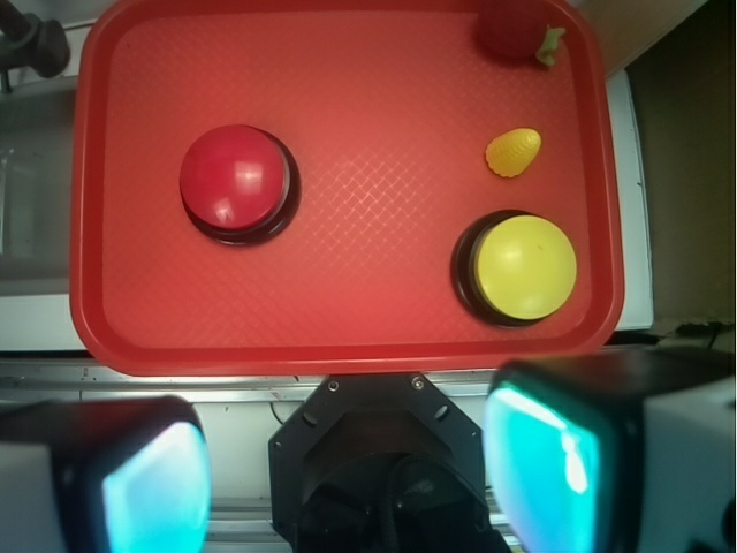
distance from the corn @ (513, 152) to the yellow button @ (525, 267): 8 centimeters
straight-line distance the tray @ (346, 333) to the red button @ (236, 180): 13 centimeters
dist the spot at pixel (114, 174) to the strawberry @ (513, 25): 32 centimeters
